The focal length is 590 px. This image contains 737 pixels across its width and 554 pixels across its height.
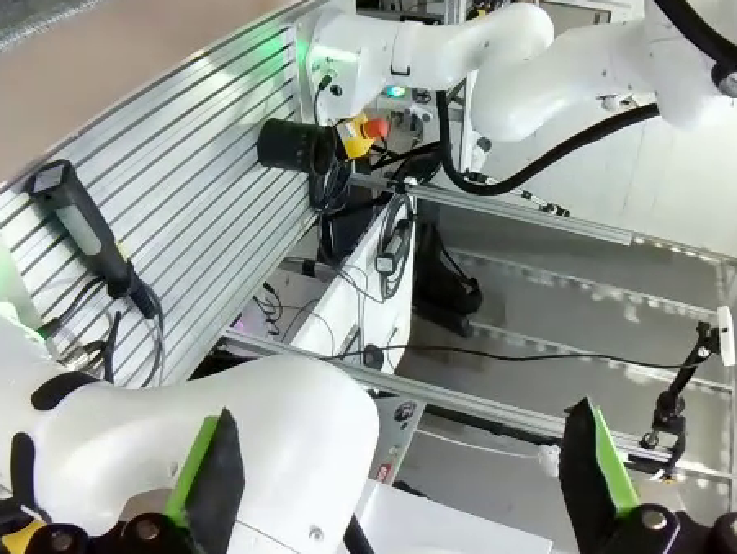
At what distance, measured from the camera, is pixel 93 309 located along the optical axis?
62.2 centimetres

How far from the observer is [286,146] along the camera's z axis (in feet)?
2.984

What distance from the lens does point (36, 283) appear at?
1.770ft

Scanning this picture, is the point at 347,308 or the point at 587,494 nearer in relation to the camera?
the point at 587,494

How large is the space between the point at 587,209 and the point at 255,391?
13.383 ft

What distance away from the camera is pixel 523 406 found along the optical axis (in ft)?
10.806

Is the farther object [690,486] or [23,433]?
[690,486]

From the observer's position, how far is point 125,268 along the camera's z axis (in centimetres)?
64.2

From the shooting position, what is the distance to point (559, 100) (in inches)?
32.71

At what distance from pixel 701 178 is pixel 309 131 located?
3.535 m

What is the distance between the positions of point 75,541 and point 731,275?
458.5 cm

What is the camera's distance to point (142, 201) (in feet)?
2.276

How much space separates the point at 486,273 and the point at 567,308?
2.037ft

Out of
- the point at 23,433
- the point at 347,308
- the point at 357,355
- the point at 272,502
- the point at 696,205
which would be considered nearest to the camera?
the point at 272,502

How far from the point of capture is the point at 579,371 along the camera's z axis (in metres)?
3.404

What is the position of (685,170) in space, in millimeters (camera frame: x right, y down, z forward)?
(2122, -708, 3540)

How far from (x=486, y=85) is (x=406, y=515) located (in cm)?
63.0

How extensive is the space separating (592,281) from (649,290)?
1.361 ft

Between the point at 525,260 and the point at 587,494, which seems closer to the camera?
the point at 587,494

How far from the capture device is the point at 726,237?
147.15 inches

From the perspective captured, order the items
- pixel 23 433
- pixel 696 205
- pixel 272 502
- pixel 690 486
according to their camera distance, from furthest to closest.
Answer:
pixel 696 205 → pixel 690 486 → pixel 23 433 → pixel 272 502

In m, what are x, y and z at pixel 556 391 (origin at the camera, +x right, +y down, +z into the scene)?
(1.104, 0.673, 3.328)

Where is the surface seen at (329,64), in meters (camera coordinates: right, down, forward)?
(-0.066, -0.358, 0.955)
